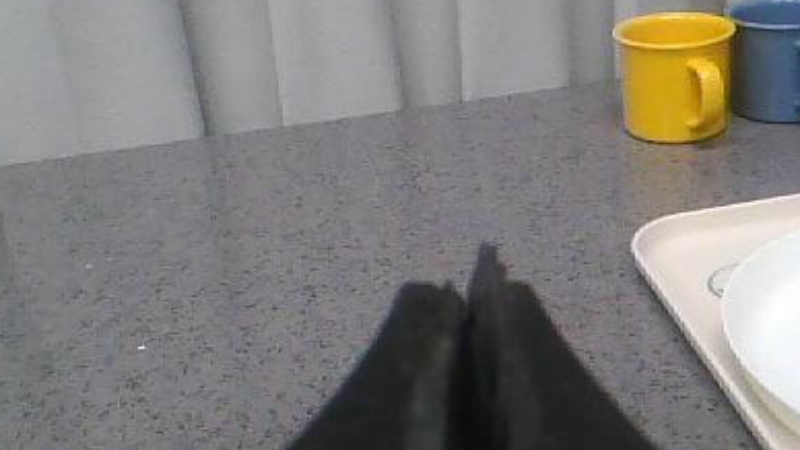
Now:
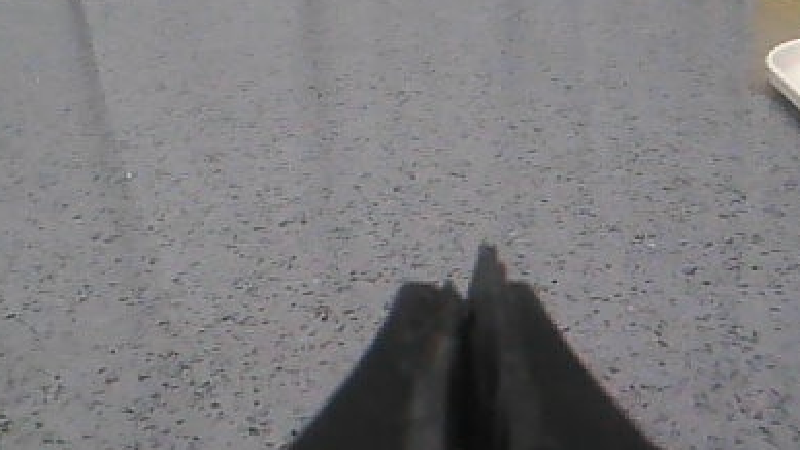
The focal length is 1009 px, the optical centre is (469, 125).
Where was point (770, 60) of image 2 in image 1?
[633, 244]
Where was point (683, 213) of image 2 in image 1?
hidden
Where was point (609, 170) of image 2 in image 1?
hidden
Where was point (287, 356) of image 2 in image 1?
out of view
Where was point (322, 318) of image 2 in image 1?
out of view
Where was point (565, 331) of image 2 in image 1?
out of view
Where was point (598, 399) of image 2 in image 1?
on the gripper
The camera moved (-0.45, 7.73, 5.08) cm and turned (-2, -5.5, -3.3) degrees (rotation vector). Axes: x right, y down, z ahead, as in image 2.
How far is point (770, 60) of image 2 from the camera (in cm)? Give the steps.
Same point in image 1: (633, 244)
Lens distortion: small
Corrected for the turn = (633, 244) rotated by (2, 5.5, 3.3) degrees = (727, 223)
Parallax in y = 223 - 60 = 163 px
Pixels from centre = 223 - 125 = 98 px
Depth = (focal length × move down - pixels from centre × move ahead) / parallax = (1009 × 7.73 - 98 × 5.08) / 163 = (7799.57 - 497.84) / 163 = 7301.73 / 163 = 44.8 cm
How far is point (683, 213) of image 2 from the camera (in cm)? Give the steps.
Same point in image 1: hidden, so can't triangulate
Depth by eye ≈ 34.7 cm
